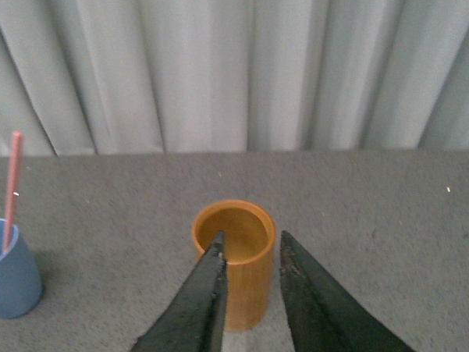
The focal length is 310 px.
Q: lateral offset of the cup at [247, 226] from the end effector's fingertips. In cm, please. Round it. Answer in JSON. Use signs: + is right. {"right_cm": 2}
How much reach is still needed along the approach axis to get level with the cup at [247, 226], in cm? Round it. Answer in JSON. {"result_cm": 18}
